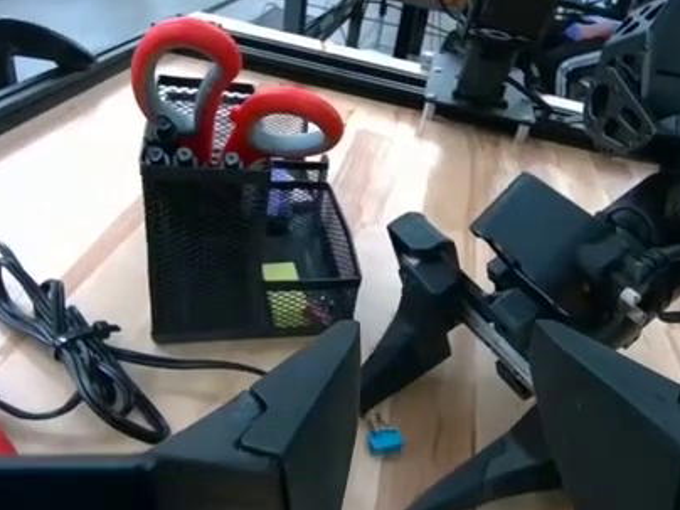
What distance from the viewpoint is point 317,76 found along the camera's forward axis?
0.621 m

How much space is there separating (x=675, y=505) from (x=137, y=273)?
0.310m

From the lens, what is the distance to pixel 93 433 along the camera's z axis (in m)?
0.241

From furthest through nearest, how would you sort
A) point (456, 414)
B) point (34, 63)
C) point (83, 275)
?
point (34, 63) > point (83, 275) > point (456, 414)

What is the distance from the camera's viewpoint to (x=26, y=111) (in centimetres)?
45.4

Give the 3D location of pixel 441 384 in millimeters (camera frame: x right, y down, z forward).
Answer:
(54, 69, 285)

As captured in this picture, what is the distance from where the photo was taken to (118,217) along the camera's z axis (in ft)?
1.211

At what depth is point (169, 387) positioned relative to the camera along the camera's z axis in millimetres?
264

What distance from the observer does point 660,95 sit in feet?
0.691

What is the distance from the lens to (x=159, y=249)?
25.4cm

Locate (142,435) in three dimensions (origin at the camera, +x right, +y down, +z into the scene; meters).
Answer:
(-0.079, 0.073, 0.232)

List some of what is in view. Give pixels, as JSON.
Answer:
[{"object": "black mesh organizer", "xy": [226, 258]}]

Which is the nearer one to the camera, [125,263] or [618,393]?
[618,393]

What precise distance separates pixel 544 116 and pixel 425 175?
0.674ft

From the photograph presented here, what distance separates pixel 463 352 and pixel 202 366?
5.52 inches

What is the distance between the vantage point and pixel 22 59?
0.515 metres

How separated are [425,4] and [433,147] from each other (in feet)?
3.514

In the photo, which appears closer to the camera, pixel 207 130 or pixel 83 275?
pixel 207 130
